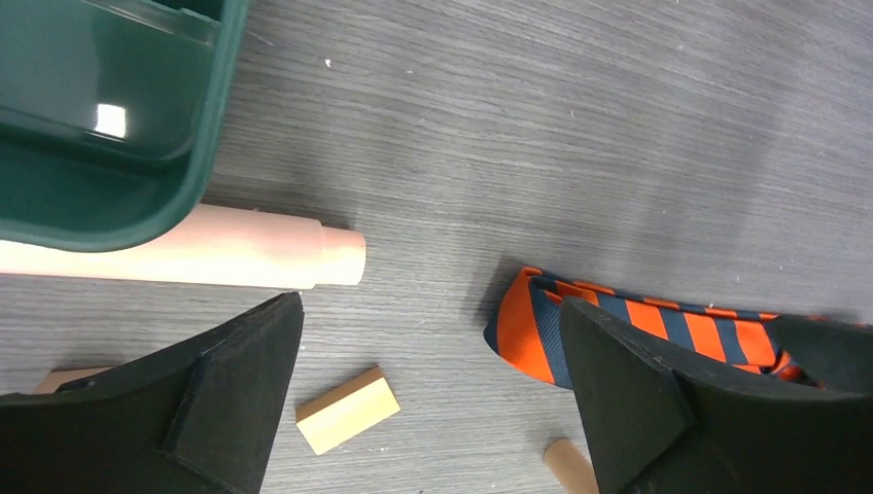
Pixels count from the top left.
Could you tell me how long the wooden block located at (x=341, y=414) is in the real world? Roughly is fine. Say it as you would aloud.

five centimetres

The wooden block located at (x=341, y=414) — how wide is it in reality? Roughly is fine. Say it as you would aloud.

three centimetres

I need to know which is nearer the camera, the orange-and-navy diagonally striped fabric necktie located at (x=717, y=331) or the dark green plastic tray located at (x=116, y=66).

the dark green plastic tray

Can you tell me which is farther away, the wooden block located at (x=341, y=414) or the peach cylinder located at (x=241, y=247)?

the wooden block

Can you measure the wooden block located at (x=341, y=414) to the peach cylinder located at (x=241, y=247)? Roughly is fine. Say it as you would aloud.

eleven centimetres

